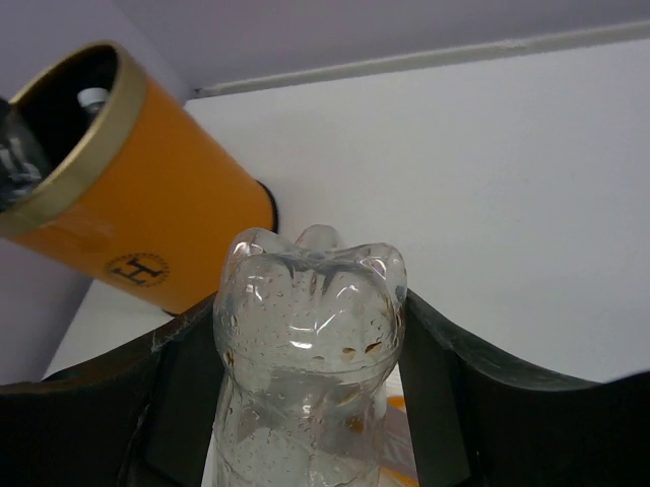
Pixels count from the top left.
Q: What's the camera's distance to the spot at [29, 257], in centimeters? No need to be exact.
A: Around 63cm.
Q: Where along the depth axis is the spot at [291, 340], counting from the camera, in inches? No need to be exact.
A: About 5in from the camera.
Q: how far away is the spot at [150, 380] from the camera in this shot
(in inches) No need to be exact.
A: Somewhere near 3in.
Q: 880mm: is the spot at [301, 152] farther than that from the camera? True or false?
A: false
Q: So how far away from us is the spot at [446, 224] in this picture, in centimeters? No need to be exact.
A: That's 45cm.
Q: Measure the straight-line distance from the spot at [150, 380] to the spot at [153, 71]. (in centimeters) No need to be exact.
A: ~86cm
